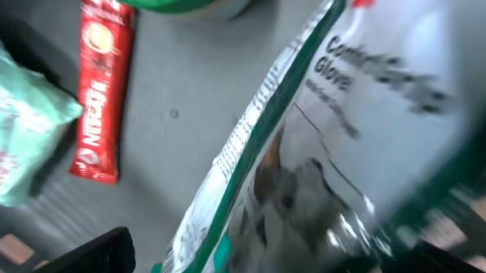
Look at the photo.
in the cam frame, jaws up or down toward the pale green packet @ (38, 108)
(A) up
(B) down
Answer: A
How far laterally do the gripper fingers have to travel to be aligned with the pale green packet @ (38, 108)?
(A) right 139 mm
(B) left 139 mm
Answer: B
Estimate how much forward motion is left before the fingertips draw even with the pale green packet @ (38, 108).
(A) 23 mm
(B) 168 mm
(C) 45 mm
(D) 86 mm
Answer: D
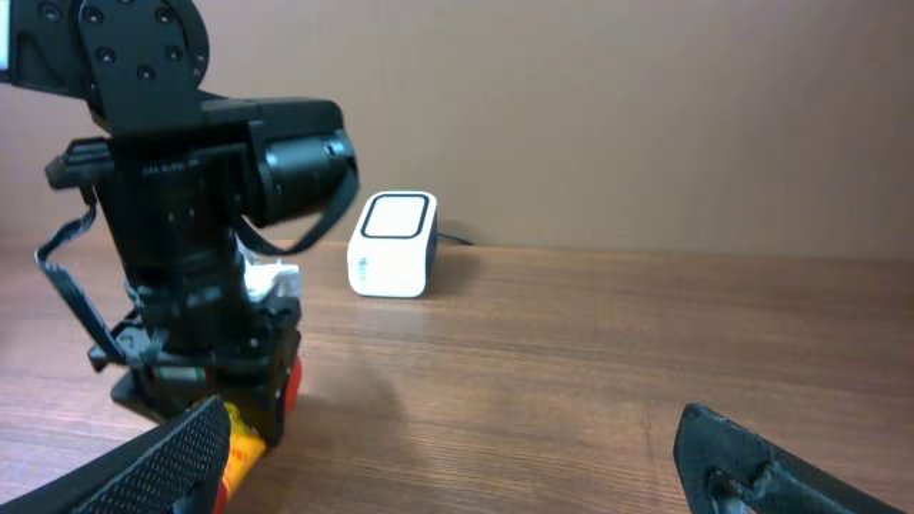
How far laterally do the gripper fingers have to travel to be aligned with the white barcode scanner @ (394, 236)?
(A) left 68 mm
(B) right 68 mm
Answer: A
Estimate how much forward motion is left before the fingertips draw even with the white barcode scanner @ (394, 236).
(A) 139 mm
(B) 240 mm
(C) 411 mm
(D) 707 mm
Answer: C
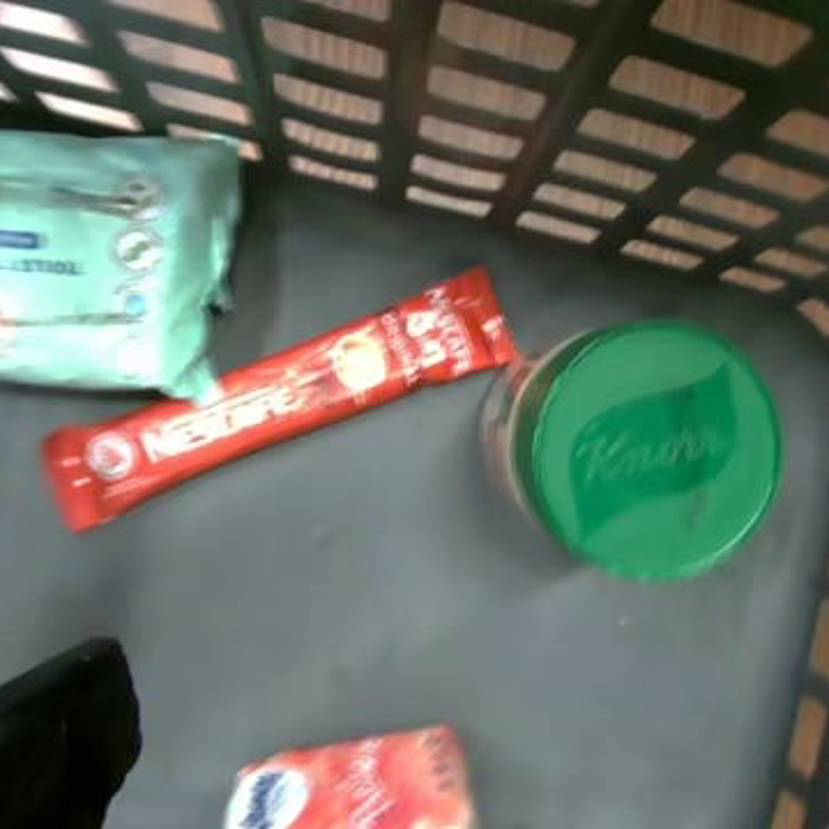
How far laterally do the gripper fingers have to travel to be aligned with the green-lidded jar @ (629, 427)?
(A) right 33 mm
(B) left 33 mm
Answer: A
Estimate how much forward motion is left before the fingertips draw even with the red sachet @ (436, 337).
(A) 105 mm
(B) 164 mm
Answer: B
